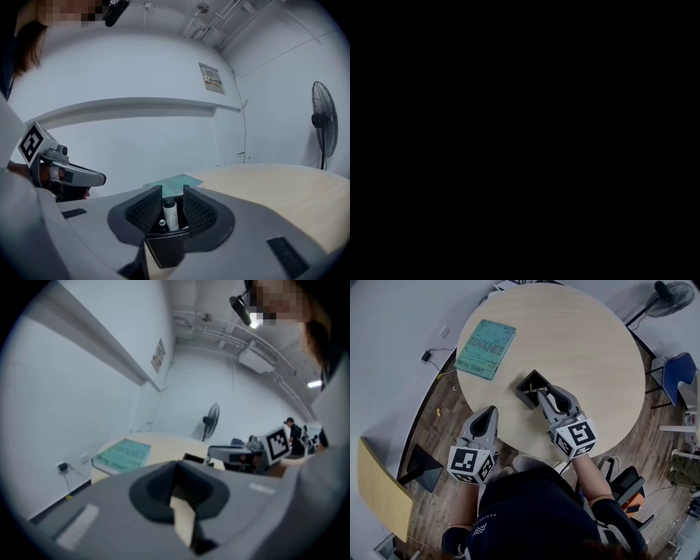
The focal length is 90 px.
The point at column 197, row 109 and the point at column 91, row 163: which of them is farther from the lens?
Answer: point at column 197, row 109
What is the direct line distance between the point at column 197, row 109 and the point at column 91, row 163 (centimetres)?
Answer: 146.1
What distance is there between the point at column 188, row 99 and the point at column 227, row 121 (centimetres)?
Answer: 74.6
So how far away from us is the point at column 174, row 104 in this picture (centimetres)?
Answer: 105.0
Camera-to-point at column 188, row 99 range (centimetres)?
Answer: 97.2
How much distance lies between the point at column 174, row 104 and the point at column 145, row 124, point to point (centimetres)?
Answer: 43.5
